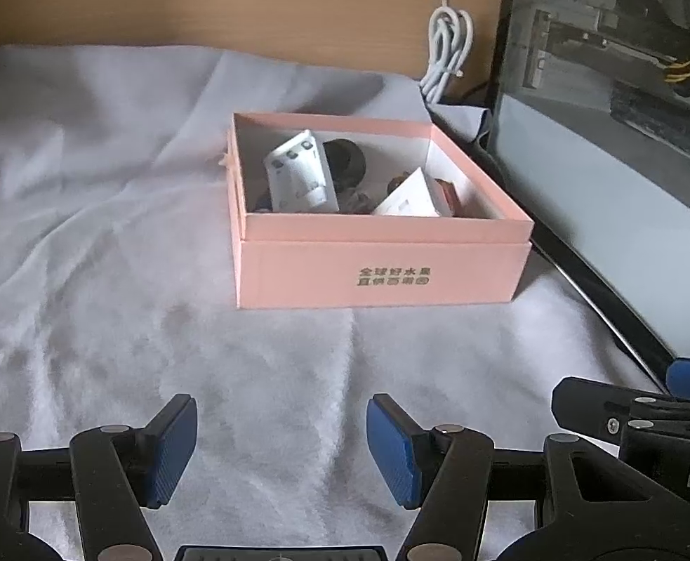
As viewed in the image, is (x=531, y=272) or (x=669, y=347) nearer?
(x=669, y=347)

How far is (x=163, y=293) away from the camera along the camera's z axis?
328 millimetres

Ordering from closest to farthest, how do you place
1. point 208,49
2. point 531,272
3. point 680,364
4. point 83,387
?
1. point 680,364
2. point 83,387
3. point 531,272
4. point 208,49

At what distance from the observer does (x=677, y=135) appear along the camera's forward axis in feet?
1.221

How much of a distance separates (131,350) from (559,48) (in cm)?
44.5

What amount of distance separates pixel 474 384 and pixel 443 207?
0.121 m

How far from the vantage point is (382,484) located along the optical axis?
0.754 ft

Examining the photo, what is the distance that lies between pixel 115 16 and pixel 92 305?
318 mm

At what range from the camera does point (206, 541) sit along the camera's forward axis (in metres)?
0.190

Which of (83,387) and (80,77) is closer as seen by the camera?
(83,387)

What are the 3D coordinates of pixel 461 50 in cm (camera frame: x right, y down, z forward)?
(12.3, -22.9, 48.7)

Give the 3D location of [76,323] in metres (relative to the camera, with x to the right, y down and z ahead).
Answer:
(-0.162, 0.026, 0.290)

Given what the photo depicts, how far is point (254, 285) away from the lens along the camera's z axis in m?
0.319

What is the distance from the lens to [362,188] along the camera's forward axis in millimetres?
492

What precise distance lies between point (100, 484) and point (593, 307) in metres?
0.362

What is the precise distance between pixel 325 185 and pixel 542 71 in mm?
274

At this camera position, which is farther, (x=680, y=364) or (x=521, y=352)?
(x=521, y=352)

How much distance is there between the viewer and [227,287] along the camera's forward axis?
0.345 m

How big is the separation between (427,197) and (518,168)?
17.3cm

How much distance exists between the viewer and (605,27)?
0.349 meters

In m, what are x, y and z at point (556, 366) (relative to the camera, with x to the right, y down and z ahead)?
(0.137, 0.054, 0.314)

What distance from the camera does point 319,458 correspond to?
238 mm

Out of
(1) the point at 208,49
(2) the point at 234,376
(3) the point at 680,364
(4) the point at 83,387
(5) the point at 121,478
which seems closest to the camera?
(5) the point at 121,478
